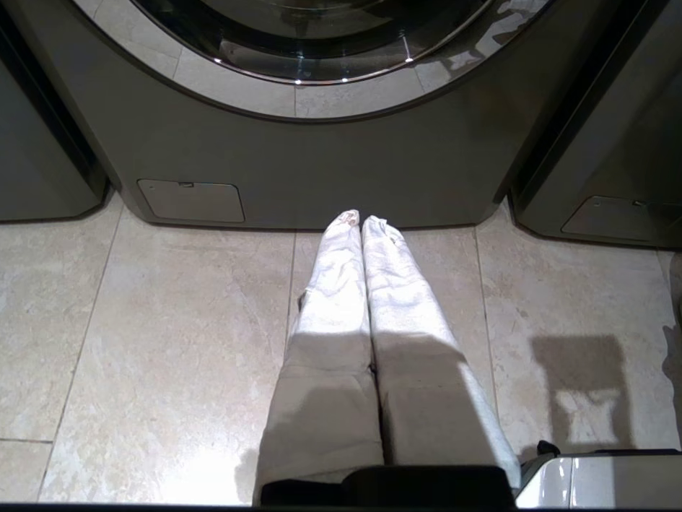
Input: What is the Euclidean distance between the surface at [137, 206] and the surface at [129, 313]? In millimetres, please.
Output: Around 185 millimetres, point to point.
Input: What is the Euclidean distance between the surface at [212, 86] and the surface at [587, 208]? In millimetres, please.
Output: Around 614 millimetres, point to point.
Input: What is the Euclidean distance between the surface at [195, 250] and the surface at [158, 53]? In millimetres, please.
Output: Around 402 millimetres, point to point.
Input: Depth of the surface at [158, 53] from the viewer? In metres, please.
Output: Somewhere near 0.511 metres.
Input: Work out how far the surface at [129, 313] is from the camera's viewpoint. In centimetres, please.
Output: 78.3 centimetres, roughly.
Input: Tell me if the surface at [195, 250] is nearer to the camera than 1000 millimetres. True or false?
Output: True.
